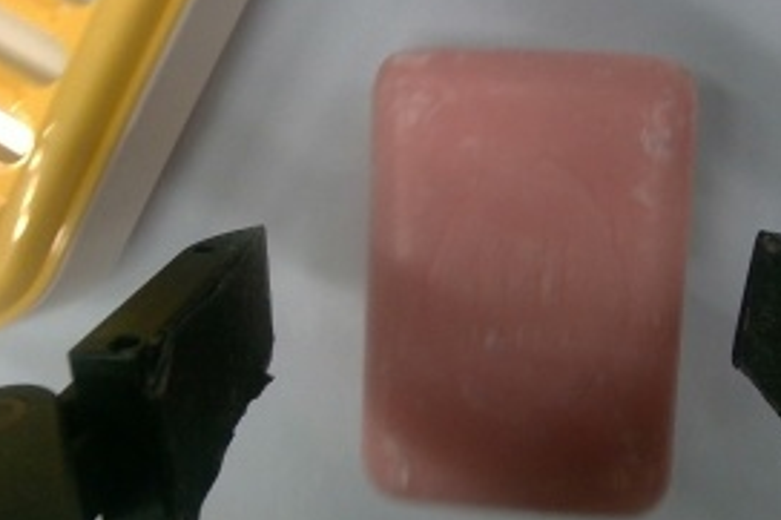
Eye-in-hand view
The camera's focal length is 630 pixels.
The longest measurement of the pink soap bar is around 3 inches.
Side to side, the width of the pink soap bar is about 2 inches.
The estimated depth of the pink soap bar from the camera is 4 inches.
